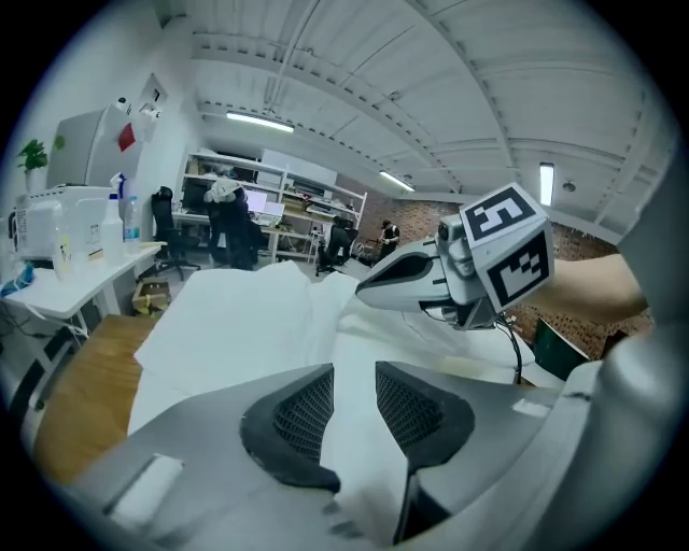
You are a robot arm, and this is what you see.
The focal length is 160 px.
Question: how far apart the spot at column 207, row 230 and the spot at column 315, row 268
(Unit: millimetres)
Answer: 2341 mm

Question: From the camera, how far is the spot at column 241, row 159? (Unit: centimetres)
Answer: 227.2 cm

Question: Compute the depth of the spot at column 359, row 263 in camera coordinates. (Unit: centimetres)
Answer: 520.2 cm

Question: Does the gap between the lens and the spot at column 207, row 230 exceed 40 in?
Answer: yes

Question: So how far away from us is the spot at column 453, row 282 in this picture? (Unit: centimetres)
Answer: 12.7 cm

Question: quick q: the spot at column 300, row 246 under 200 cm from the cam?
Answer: no

